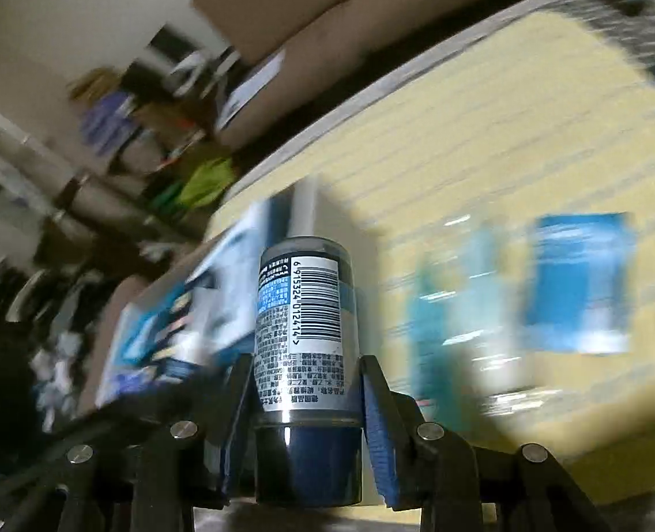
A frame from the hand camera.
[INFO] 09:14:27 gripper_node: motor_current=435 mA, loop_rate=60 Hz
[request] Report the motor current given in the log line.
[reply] 435 mA
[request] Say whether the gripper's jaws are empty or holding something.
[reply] The jaws are holding something.
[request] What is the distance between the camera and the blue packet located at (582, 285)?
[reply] 20.4 cm.
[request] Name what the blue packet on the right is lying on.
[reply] The yellow striped surface
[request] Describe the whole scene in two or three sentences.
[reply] A black gripper holds a dark bottle with a barcode label in front of a pale yellow striped surface. Blurry teal and clear items and a blue packet lie on that surface, and a box with blue and white items is on the left. A cluttered area with piles of assorted things fills the background at the upper left.
